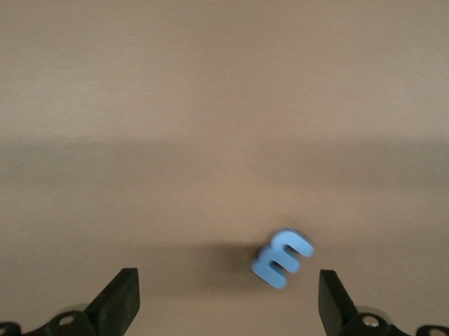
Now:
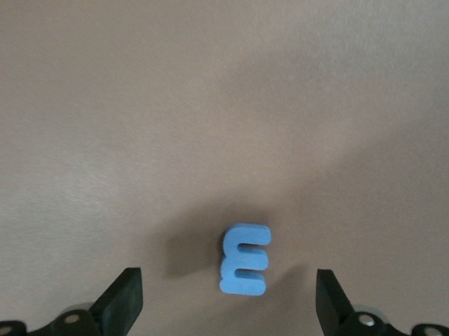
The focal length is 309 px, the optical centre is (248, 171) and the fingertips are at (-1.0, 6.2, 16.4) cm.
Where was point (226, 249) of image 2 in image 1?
[267, 249]
